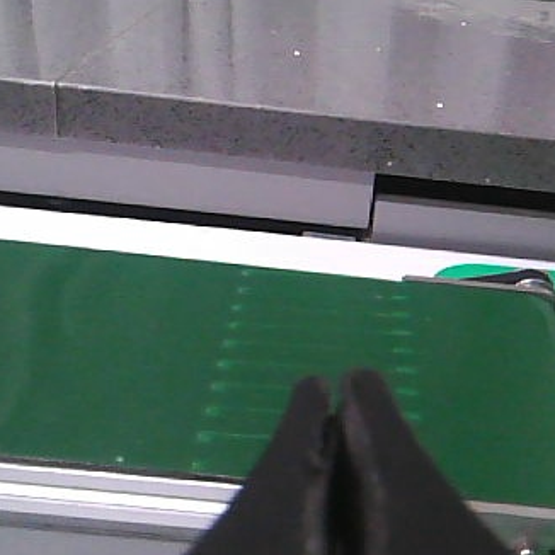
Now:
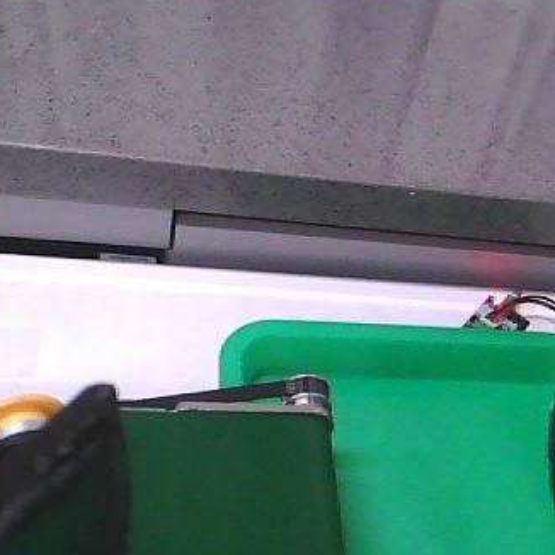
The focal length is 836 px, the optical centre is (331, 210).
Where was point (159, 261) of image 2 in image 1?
[358, 239]
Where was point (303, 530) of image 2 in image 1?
[549, 365]
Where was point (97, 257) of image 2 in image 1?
[301, 234]
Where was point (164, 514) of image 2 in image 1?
[401, 342]
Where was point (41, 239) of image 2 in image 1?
[251, 215]
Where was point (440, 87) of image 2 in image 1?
out of view
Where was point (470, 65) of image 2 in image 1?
out of view
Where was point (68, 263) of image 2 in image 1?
[276, 236]
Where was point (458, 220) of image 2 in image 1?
out of view
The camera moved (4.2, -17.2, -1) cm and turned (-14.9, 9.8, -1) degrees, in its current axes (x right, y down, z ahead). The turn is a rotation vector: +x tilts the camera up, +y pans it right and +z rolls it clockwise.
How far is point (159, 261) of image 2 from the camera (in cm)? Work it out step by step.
Same point in image 1: (358, 239)
Lens distortion: small
Corrected for the turn = (358, 239) rotated by (14.9, -9.8, 1) degrees = (214, 16)
Disparity in y = 16 - 261 = -245 px
Pixels from centre = 16 - 210 = -194 px
Depth = (focal length * move down - pixels from centre * move ahead) / disparity = (836 * (-17.2) - (-194) * (-1)) / (-245) = (-14379.2 - 194) / (-245) = -14573.2 / (-245) = 59.5 cm
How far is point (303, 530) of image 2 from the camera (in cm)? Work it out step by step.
Same point in image 1: (549, 365)
Lens distortion: small
Corrected for the turn = (549, 365) rotated by (14.9, -9.8, 1) degrees = (398, 146)
Disparity in y = 146 - 530 = -384 px
Pixels from centre = 146 - 210 = -64 px
Depth = (focal length * move down - pixels from centre * move ahead) / disparity = (836 * (-17.2) - (-64) * (-1)) / (-384) = (-14379.2 - 64) / (-384) = -14443.2 / (-384) = 37.6 cm
